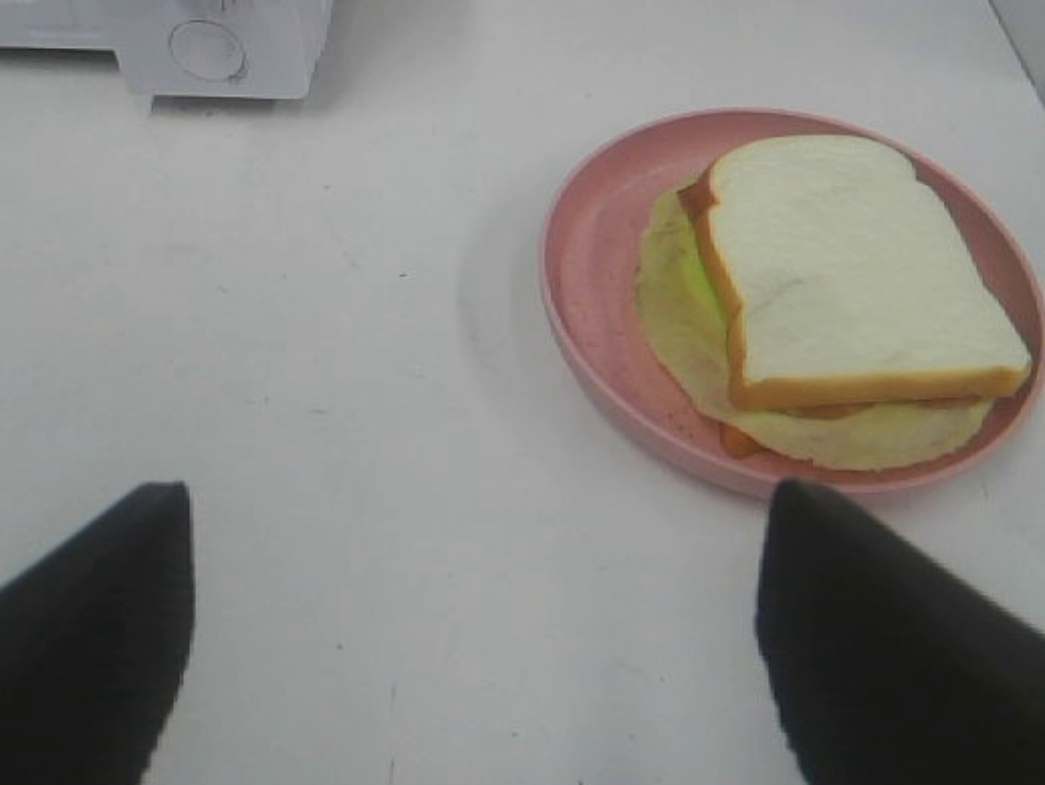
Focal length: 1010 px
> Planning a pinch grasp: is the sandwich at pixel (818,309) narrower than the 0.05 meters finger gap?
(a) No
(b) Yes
(a) No
